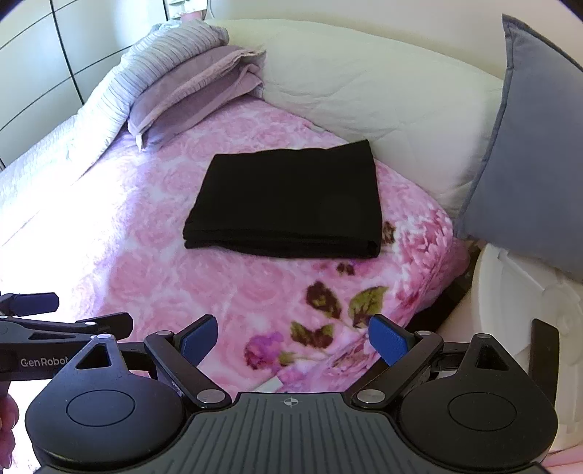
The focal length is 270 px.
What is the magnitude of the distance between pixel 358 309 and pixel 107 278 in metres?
0.432

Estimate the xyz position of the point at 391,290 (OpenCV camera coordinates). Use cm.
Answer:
(15.1, 5.7, 36.9)

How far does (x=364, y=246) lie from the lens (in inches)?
14.53

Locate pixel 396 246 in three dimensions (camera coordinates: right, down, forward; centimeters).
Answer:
(17.1, -0.8, 39.8)

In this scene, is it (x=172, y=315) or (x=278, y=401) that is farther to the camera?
(x=172, y=315)

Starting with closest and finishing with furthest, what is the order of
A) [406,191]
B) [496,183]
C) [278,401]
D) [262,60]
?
1. [278,401]
2. [496,183]
3. [406,191]
4. [262,60]

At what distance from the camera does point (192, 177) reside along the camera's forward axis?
1.761ft

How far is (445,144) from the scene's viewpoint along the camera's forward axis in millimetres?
384

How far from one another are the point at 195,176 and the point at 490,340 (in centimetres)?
57.2

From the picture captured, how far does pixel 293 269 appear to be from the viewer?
392 millimetres

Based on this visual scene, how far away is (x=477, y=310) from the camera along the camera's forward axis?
31.7cm

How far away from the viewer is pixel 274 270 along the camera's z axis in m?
0.394

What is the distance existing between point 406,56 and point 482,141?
0.703ft

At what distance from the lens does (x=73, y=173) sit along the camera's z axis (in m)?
0.631

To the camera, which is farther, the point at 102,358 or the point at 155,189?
the point at 155,189

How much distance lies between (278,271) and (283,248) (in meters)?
0.035

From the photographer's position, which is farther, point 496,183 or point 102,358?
point 496,183

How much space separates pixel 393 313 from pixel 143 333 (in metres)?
0.381

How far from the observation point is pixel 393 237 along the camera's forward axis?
40.4 cm

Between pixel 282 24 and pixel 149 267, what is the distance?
71.6 cm

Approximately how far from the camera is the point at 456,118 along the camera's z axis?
344 mm

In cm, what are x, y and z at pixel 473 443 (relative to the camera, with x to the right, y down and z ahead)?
(3.7, 3.8, 3.3)

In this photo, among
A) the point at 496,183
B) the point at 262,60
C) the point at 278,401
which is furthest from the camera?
the point at 262,60
